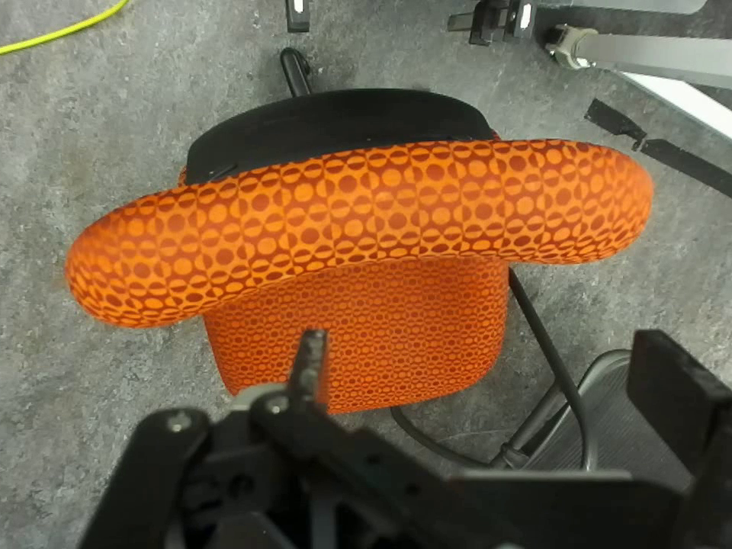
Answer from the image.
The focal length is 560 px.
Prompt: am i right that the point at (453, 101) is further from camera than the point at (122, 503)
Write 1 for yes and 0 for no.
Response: 1

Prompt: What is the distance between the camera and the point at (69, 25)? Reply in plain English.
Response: About 112.4 cm from the camera.

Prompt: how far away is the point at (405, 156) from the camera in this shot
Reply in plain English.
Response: Looks like 37.7 cm.

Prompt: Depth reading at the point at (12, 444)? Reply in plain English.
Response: It's 151.5 cm away.

